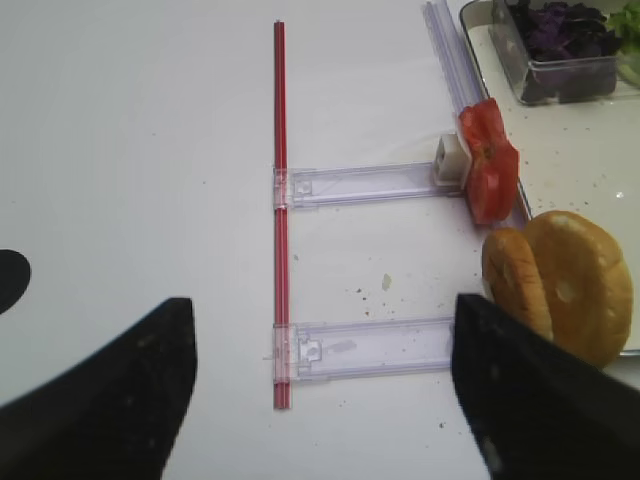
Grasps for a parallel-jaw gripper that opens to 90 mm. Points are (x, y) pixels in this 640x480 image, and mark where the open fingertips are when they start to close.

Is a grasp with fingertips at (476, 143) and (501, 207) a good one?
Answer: No

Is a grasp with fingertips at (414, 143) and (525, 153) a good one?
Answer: Yes

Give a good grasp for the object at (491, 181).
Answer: [[425, 171], [521, 140]]

